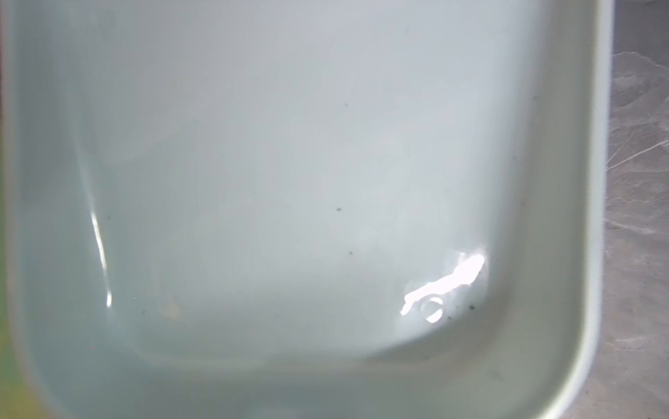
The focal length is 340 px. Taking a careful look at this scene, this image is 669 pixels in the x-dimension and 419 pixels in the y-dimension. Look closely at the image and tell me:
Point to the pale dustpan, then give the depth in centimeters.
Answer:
(301, 168), 9.4 centimeters

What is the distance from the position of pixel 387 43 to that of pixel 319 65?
0.018 metres

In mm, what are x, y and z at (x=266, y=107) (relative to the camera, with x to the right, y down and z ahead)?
(-19, -25, 91)

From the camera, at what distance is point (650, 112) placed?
414 millimetres

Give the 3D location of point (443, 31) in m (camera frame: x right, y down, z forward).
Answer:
(0.027, -0.042, 0.092)

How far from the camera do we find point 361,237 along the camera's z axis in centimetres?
9.8

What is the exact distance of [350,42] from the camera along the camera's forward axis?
0.091 m

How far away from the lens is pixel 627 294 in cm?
35.5

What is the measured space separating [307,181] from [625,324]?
39.4 centimetres

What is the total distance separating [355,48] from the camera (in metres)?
0.091

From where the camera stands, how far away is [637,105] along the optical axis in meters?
0.415

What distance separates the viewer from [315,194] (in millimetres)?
95

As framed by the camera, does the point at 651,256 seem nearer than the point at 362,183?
No

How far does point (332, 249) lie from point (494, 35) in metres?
0.066

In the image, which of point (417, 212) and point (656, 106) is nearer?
point (417, 212)

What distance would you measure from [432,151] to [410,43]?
0.026 meters

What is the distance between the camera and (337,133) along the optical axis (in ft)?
0.307

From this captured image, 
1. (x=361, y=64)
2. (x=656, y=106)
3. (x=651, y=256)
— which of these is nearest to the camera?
(x=361, y=64)
